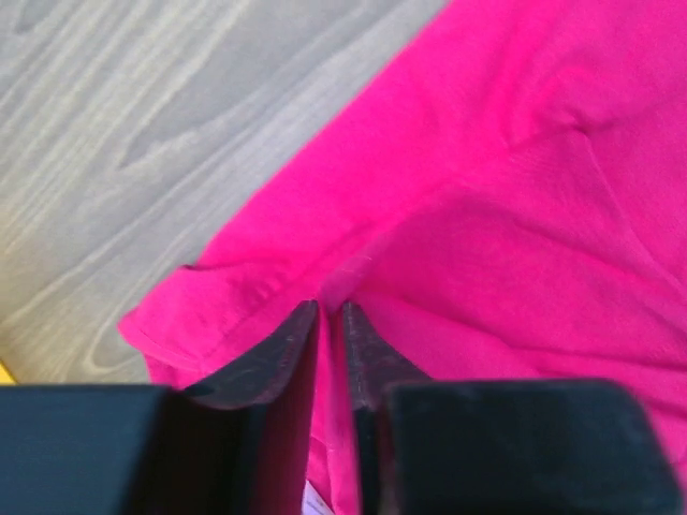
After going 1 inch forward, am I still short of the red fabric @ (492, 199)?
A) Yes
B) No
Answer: A)
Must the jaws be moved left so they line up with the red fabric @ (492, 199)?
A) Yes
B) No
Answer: B)
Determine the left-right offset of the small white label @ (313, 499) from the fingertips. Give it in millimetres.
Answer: 12 millimetres left
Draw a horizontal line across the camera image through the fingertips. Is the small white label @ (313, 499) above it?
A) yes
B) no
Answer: B)
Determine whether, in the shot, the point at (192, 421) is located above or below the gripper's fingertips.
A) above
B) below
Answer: B)
